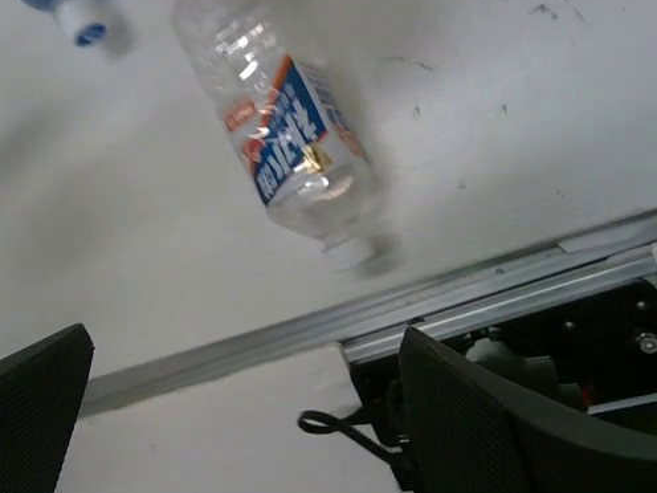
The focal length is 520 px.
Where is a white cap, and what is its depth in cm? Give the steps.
Position in the image: (77, 13)
Opposite edges: (63, 31), (100, 6)
Span in pixels = sqrt((100 - 63)**2 + (31 - 6)**2) = 45 px
Actual span ~ 3.2 cm
Distance from the camera = focal length * actual span / span in pixels = 520 * 3.2 / 45 = 37.0 cm
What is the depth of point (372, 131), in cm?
34.3
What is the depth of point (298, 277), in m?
0.392
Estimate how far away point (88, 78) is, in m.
0.423
